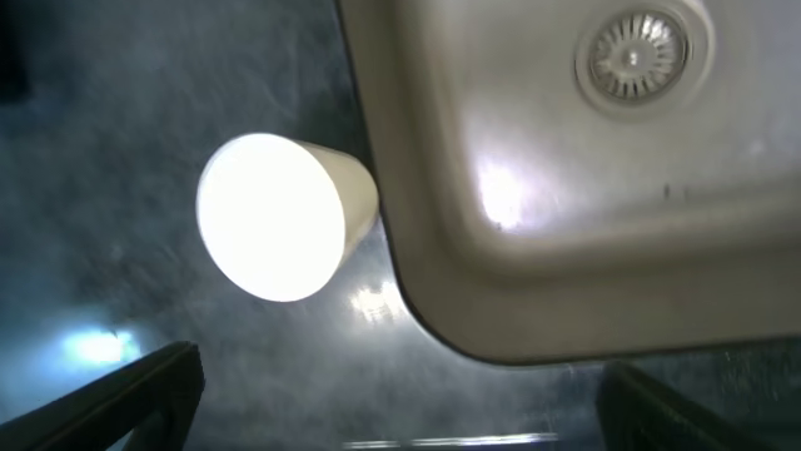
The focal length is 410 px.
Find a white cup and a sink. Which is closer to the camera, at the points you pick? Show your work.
White cup: at (277, 216), depth ≈ 18.7 cm
Sink: at (588, 214), depth ≈ 39.9 cm
Depths: 18.7 < 39.9
Closer to the camera: white cup
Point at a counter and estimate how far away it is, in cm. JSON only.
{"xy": [113, 87], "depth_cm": 29.3}
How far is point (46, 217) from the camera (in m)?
0.334
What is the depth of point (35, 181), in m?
0.328
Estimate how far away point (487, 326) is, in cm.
32.2
